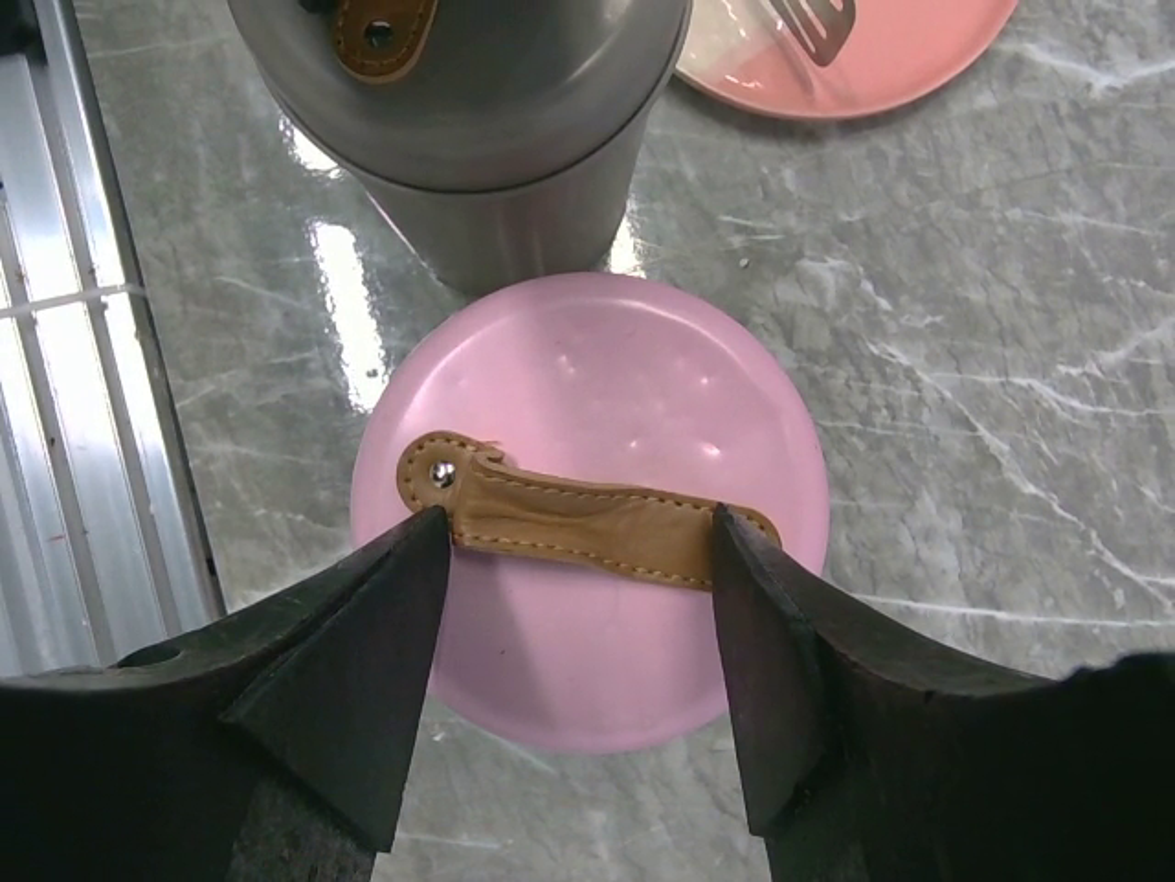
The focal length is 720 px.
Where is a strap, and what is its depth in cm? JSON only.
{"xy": [380, 35], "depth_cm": 14.8}
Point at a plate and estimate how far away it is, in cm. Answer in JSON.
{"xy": [907, 46], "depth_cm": 31.5}
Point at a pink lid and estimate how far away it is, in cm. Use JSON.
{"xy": [601, 377], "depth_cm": 15.4}
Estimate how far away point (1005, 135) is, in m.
0.328
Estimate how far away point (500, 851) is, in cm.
31.2
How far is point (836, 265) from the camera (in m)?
0.323
